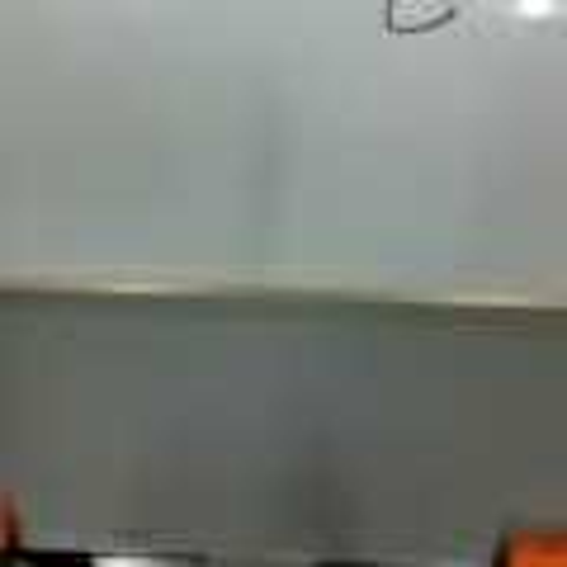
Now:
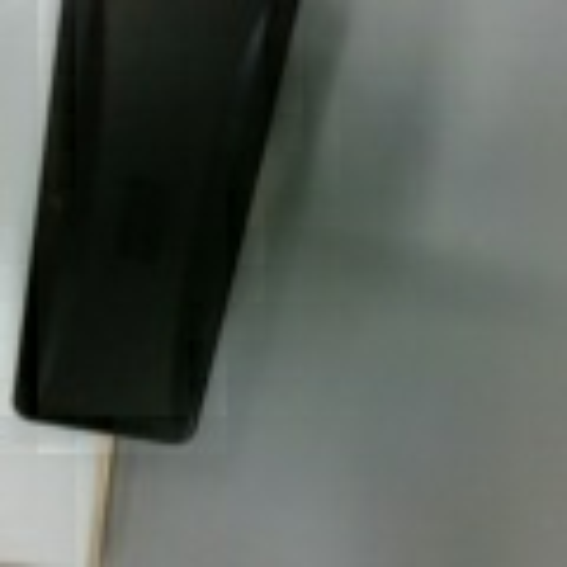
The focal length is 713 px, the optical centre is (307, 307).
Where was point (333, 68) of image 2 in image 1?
out of view
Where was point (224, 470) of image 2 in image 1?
out of view
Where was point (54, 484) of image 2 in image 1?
out of view
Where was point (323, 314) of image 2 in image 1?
out of view
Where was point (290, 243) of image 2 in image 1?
out of view
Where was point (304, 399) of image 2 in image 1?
out of view
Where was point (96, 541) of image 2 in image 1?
out of view
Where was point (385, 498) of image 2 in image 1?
out of view
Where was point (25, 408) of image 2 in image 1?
out of view
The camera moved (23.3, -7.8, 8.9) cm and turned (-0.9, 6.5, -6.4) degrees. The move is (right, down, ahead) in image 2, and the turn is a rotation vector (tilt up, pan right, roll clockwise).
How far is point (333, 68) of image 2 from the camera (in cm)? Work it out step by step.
Same point in image 1: out of view, so can't triangulate
Depth ~ 20.5 cm
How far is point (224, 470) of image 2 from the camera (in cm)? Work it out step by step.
Same point in image 1: out of view, so can't triangulate
Depth ~ 25.2 cm
